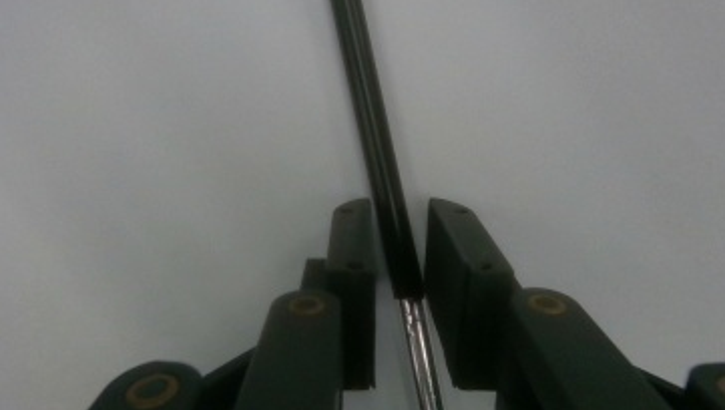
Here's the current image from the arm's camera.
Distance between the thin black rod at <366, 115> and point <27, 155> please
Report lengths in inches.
3.6 inches

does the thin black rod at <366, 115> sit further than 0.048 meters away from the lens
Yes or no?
Yes

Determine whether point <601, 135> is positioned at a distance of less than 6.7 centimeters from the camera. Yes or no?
No

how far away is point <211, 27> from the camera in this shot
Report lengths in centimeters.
11.2 centimeters

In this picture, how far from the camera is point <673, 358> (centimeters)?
11.3 centimeters

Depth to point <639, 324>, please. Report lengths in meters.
0.113 meters

